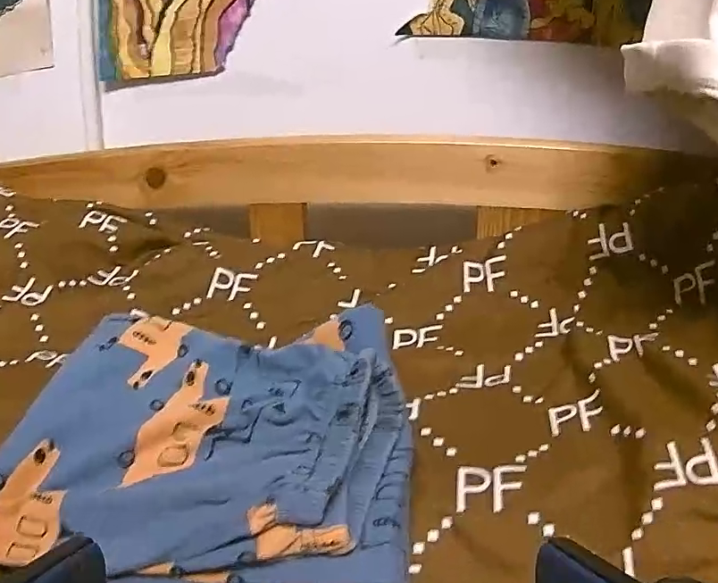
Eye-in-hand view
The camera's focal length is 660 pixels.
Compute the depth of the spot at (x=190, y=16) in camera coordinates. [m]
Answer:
Roughly 0.579 meters.
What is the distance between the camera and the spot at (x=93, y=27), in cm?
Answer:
I'd say 58.8 centimeters.
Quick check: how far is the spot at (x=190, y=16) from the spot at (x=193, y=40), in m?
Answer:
Around 0.024 meters, point to point.
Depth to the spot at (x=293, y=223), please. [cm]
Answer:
Close to 56.0 centimeters.
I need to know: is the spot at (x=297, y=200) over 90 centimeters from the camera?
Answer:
No.
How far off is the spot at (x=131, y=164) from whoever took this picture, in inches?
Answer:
It's about 22.1 inches away.
